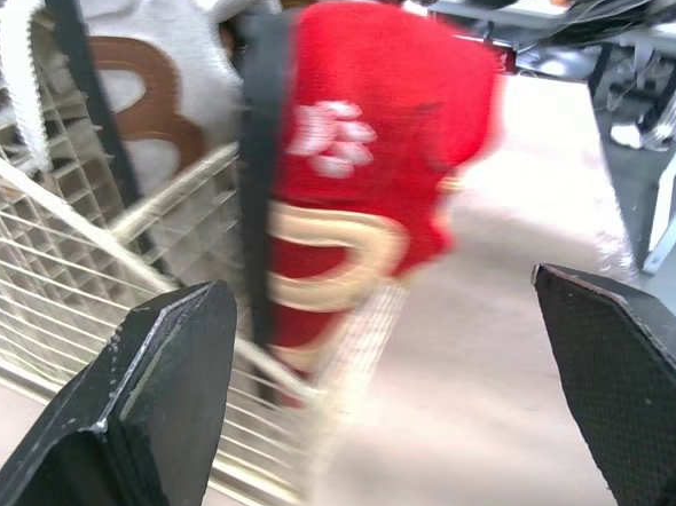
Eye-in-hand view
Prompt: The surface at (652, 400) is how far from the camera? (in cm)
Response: About 6.2 cm from the camera.

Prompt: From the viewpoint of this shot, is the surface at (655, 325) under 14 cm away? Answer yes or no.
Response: yes

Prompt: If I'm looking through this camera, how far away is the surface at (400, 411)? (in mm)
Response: Maybe 221 mm.

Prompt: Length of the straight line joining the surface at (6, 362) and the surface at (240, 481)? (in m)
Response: ~0.136 m

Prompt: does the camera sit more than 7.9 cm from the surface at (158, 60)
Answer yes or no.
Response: yes

